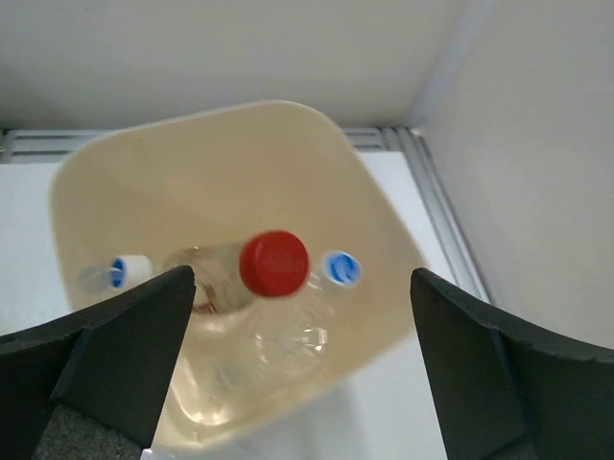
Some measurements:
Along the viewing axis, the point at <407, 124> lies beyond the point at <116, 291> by 449 mm.
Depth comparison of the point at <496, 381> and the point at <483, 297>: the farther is the point at <483, 297>.
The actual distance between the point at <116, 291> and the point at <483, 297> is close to 495 mm.
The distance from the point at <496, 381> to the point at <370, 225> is 211 mm.
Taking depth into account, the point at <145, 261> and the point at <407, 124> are 578 mm apart.
